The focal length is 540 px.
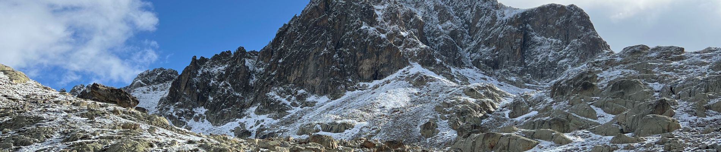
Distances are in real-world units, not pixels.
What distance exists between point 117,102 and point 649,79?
66.7 meters

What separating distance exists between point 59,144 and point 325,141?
66.8 ft

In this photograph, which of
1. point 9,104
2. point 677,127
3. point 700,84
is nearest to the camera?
point 9,104

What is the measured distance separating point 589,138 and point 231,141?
33.5m

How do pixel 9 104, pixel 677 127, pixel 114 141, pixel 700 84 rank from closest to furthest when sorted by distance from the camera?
pixel 114 141 → pixel 9 104 → pixel 677 127 → pixel 700 84

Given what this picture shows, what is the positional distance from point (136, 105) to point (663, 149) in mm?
50614

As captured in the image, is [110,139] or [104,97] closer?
[110,139]

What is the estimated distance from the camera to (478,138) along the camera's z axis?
57031 millimetres

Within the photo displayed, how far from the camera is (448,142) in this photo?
6956 centimetres

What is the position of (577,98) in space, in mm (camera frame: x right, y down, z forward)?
(29602, 3077, 74250)

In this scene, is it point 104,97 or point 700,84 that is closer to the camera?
point 104,97

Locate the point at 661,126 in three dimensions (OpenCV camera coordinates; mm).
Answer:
(28096, 4691, 50844)

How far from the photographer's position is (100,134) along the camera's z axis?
35.7 m

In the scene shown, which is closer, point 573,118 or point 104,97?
point 104,97

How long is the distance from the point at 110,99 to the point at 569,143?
44329 millimetres

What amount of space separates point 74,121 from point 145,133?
545cm

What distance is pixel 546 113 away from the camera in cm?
7281

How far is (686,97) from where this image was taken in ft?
206

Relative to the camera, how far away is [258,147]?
127 ft

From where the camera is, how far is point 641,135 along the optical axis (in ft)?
167

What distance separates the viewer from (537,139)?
54750 millimetres

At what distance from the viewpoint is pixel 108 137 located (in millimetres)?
34812

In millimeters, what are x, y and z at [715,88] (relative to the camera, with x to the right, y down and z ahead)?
(40455, 1404, 62031)
